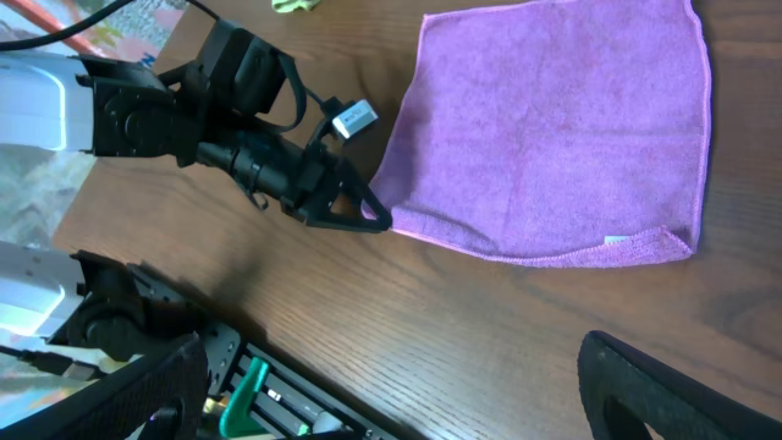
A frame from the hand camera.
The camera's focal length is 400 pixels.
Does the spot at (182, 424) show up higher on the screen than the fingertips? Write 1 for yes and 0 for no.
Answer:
0
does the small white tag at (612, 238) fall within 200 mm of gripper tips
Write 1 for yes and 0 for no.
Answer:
0
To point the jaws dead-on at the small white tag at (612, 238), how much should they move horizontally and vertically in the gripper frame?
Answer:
right by 178 mm, down by 74 mm
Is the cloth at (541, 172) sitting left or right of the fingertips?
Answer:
right
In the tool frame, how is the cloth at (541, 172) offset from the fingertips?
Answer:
right by 140 mm, down by 41 mm, forward by 277 mm
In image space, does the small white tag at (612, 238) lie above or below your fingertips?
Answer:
above
